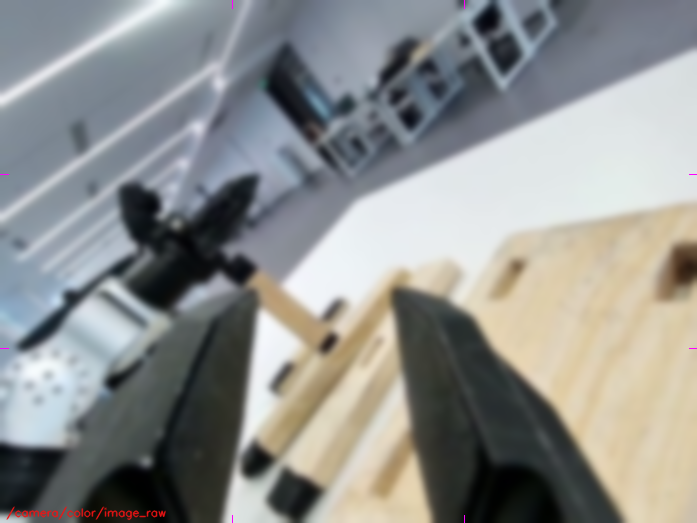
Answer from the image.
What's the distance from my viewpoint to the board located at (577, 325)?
186 millimeters.
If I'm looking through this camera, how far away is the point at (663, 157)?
279 millimeters.
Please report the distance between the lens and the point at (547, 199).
337 millimeters.
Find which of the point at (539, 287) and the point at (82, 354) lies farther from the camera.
The point at (82, 354).
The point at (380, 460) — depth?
202 millimeters.
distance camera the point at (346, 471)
249 millimeters.
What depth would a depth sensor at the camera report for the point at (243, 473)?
319 millimeters.
